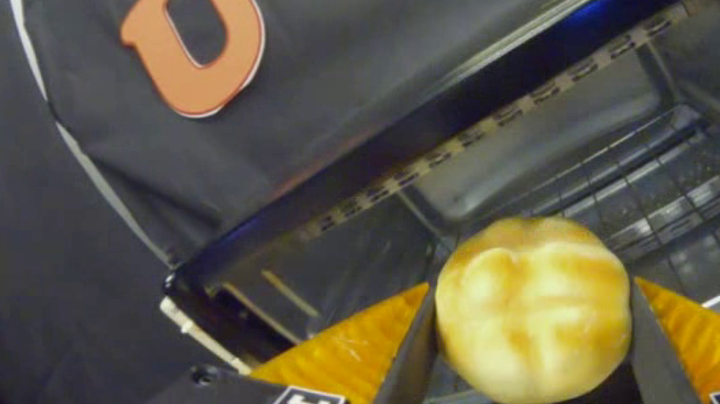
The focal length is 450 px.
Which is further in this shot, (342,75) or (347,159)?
(342,75)

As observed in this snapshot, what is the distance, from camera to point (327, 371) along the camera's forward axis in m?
0.106

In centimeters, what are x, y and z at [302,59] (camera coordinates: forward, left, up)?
(64.2, 10.0, 24.0)

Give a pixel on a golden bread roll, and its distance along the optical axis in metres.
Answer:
(532, 309), 0.117 metres

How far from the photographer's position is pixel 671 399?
0.231 feet

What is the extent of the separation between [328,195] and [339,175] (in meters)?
0.011

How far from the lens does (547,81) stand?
0.339 ft

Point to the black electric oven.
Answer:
(605,124)

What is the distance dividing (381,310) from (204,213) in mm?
797

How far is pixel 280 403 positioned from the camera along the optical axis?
8.3 cm

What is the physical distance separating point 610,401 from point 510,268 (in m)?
0.112

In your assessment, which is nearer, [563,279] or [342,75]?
[563,279]

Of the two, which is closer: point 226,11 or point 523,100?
point 523,100

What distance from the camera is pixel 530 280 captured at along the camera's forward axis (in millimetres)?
123

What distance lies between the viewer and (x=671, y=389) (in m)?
0.072

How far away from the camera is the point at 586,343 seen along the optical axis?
0.106m

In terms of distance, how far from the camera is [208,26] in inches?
26.52

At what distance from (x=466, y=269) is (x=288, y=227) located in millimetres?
68

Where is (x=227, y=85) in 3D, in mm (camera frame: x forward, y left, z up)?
(709, 243, 208)
